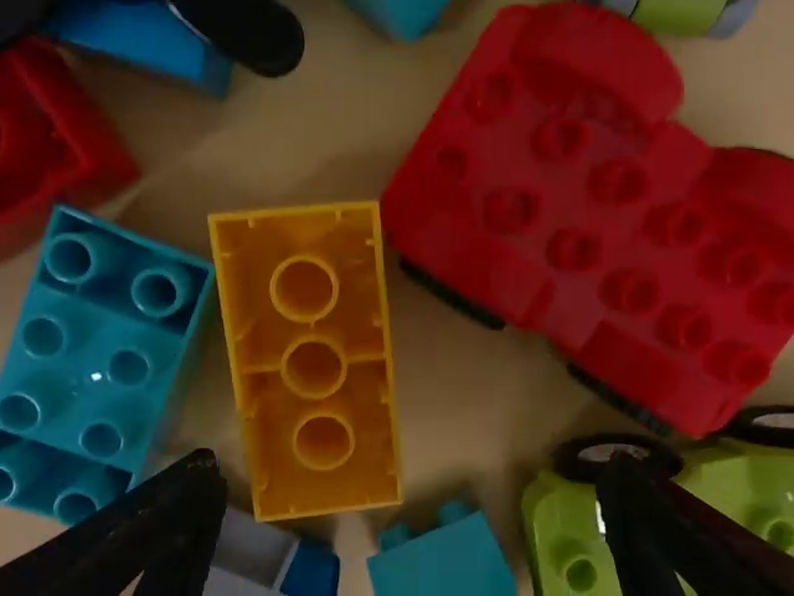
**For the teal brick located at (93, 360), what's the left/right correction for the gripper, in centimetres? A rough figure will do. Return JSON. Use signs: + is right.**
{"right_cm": -6}

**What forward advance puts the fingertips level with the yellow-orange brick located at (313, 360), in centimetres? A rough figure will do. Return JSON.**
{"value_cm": 2}

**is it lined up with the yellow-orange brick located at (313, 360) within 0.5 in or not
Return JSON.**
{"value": false}

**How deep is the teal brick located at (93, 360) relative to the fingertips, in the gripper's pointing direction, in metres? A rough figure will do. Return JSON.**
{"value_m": 0.01}

